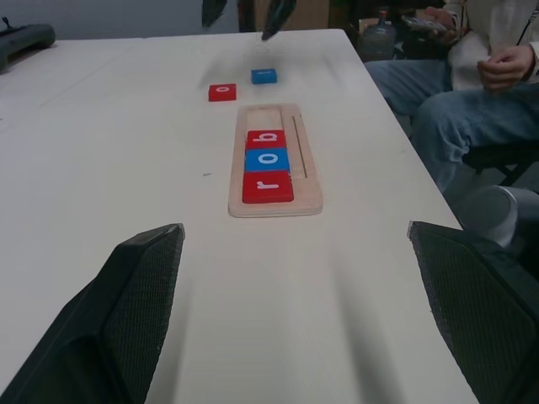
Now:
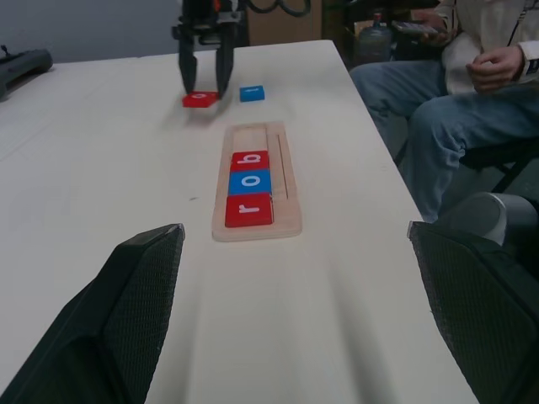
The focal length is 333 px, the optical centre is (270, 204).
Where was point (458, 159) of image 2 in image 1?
[461, 156]
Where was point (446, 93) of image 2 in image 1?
[452, 90]
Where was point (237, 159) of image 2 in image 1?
[252, 137]
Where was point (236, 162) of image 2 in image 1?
[251, 139]
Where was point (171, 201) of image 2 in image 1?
[184, 176]
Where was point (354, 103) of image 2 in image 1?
[370, 89]
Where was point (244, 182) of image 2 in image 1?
[261, 159]
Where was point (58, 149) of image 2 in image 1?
[64, 122]
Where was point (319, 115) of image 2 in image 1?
[334, 99]
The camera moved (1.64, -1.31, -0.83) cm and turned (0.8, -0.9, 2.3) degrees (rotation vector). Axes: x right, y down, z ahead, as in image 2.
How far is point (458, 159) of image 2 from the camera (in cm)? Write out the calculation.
Match in image 1: (461, 156)
Lens distortion: small
With the camera's turn undone = (461, 156) rotated by (-0.8, 0.9, -2.3) degrees = (466, 153)
Disparity in x = 466 − 458 = 8 px, too small to triangulate
Estimated depth ≈ 87.7 cm
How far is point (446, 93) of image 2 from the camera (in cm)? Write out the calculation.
Match in image 1: (452, 90)
Lens distortion: small
With the camera's turn undone = (452, 90) rotated by (-0.8, 0.9, -2.3) degrees = (453, 87)
Disparity in x = 453 − 446 = 7 px, too small to triangulate
Estimated depth ≈ 97.4 cm
